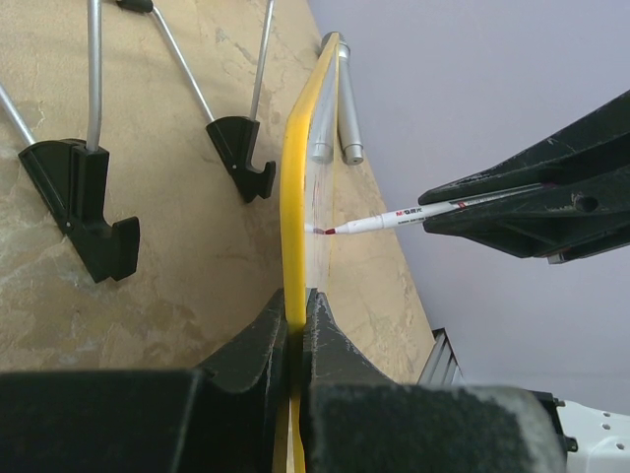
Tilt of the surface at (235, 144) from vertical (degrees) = 10
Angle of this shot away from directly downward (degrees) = 62
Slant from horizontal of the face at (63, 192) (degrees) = 87
